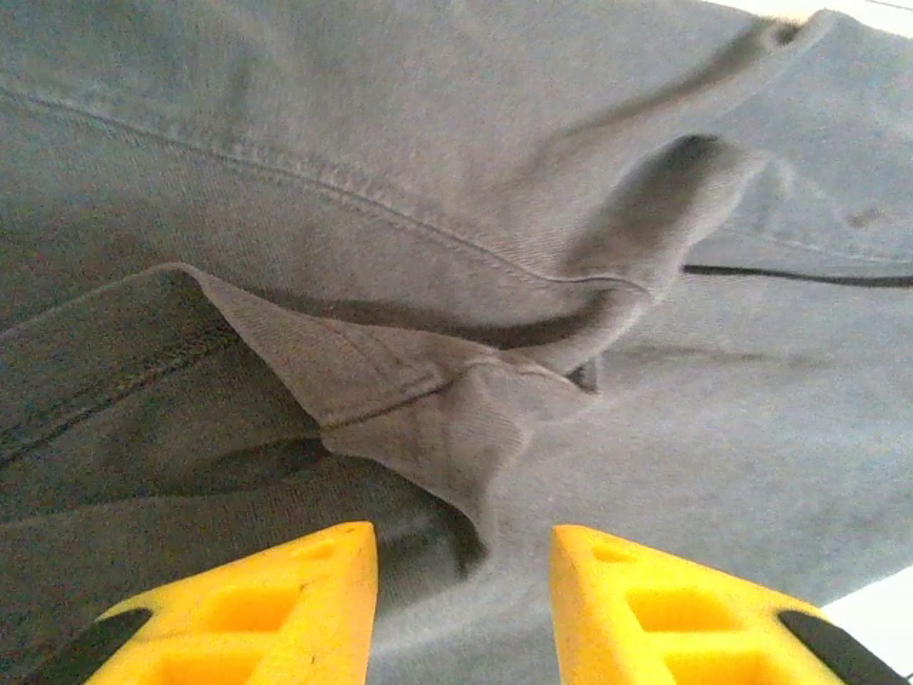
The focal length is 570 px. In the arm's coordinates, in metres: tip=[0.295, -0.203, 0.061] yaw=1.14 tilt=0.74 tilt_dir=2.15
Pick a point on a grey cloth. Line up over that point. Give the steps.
Grey cloth: pixel (344, 257)
Going straight down, the gripper lands at: (376, 513)
Offset right in the image ≈ -0.010 m
Offset up in the image ≈ 0.060 m
Image right, in the arm's axes = (cos(yaw), sin(yaw)) = (cos(1.14), sin(1.14)) = (0.418, 0.909)
Image up, in the arm's axes = (-sin(yaw), cos(yaw)) = (-0.909, 0.418)
Move = offset right × image right + offset up × image up = -0.010 × (0.418, 0.909) + 0.060 × (-0.909, 0.418) = (-0.059, 0.016) m
New position = tip + move = (0.295, -0.203) + (-0.059, 0.016) = (0.236, -0.187) m
Length of the move = √((-0.059)² + 0.016²) = 0.061 m
Lined up before the move (within 0.02 m)? 0.061 ≥ 0.02, so no
